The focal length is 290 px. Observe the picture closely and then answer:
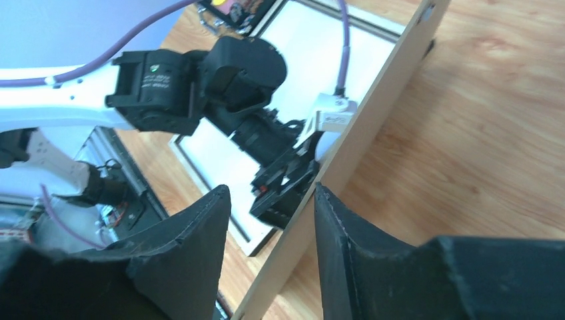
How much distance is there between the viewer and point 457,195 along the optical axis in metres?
0.358

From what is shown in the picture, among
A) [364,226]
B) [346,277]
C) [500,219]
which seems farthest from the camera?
[500,219]

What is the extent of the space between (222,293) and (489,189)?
426 millimetres

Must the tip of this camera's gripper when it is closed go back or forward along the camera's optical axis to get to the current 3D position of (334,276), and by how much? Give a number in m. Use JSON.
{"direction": "back", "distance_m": 0.067}

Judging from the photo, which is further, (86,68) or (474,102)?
(474,102)

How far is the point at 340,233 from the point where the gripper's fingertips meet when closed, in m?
0.070

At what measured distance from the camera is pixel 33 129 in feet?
1.318

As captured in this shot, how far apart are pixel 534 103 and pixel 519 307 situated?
43.5cm

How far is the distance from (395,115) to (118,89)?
1.187 feet

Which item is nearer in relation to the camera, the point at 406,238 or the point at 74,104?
the point at 74,104

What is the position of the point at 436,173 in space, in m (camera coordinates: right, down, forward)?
(0.208, 0.020, 0.377)

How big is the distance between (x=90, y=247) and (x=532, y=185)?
0.871 m

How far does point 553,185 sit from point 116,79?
474 millimetres

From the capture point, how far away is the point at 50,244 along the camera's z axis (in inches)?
31.49

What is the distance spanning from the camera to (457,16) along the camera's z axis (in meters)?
0.422

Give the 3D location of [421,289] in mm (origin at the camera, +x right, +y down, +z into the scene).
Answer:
(19, 17, 38)

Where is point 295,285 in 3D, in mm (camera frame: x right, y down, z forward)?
(24, 190, 428)

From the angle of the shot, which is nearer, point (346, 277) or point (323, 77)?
point (346, 277)

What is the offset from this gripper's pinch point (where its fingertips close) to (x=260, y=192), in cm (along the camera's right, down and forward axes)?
(-1.6, 2.2, 19.1)

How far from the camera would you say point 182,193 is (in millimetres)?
603

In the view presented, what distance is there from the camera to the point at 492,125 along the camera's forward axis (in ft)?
1.182

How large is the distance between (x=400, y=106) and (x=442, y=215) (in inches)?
6.57

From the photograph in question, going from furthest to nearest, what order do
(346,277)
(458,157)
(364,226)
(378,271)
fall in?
(458,157), (364,226), (346,277), (378,271)

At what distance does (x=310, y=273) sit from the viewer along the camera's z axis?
0.421 metres

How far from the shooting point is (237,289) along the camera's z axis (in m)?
0.474

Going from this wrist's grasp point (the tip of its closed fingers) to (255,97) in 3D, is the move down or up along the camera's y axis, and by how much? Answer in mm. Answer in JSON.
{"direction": "up", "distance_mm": 78}

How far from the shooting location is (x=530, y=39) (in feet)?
1.205
